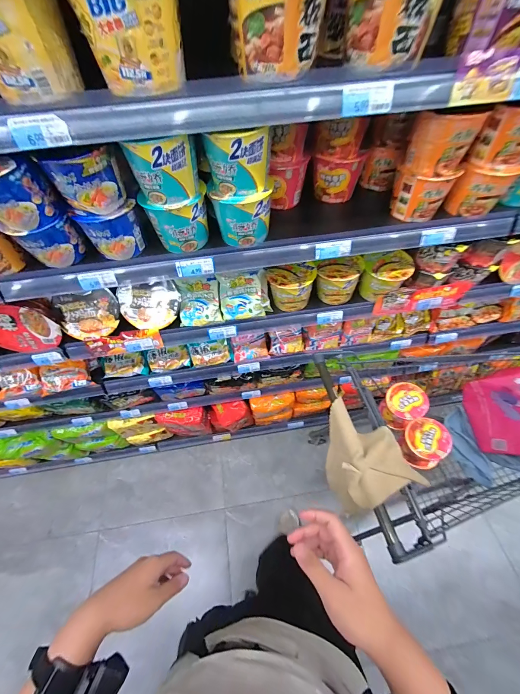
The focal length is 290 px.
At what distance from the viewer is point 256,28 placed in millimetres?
380

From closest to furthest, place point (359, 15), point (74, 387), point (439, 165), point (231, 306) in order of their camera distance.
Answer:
point (359, 15) → point (439, 165) → point (231, 306) → point (74, 387)

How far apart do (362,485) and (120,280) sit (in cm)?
72.1

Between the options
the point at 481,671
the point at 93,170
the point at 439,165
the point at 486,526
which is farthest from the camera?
the point at 486,526

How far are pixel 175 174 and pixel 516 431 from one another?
49.04 inches

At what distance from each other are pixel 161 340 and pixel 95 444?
2.772ft

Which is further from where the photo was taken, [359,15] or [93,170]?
[93,170]

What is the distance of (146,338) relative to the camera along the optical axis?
2.764 ft

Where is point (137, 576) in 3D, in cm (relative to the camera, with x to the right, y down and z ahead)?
(-17.6, 32.7, 41.0)

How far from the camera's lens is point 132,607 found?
0.379 m

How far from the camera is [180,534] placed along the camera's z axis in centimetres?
136.4

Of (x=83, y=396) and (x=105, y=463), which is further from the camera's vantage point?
(x=105, y=463)

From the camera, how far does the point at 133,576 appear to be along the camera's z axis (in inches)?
16.07

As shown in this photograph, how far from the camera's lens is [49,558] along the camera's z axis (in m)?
1.321

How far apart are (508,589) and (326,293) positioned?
4.949 ft

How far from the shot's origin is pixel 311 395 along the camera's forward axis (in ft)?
4.389

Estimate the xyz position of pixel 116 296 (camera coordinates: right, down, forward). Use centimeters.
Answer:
(-39.4, -13.8, 78.7)

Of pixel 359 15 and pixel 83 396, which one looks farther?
pixel 83 396

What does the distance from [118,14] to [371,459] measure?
851 millimetres

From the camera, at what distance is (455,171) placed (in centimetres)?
59.3

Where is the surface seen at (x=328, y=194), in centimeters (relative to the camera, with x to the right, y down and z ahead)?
(17.3, -38.6, 72.7)

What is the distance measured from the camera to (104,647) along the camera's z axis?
109.6 cm

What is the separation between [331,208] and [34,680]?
97.8 cm
